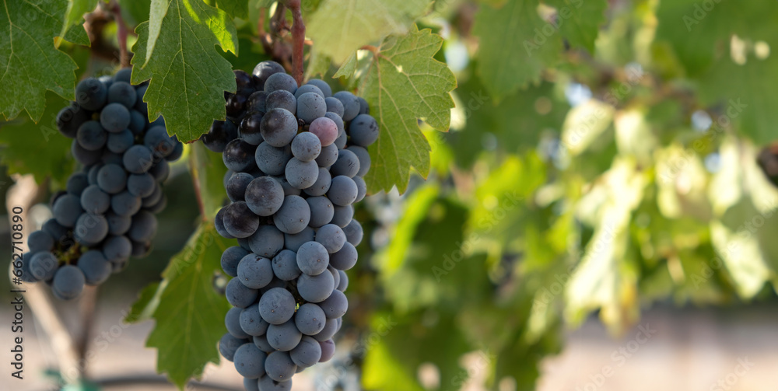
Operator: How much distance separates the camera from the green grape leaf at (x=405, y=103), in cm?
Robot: I'd estimate 39.9cm.
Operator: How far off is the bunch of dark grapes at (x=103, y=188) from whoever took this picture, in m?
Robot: Somewhere near 0.446m.
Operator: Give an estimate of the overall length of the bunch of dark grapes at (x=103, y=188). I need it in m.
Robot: It comes to about 0.144m.
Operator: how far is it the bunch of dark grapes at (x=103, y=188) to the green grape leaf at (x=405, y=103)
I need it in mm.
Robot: About 192mm, straight-line.
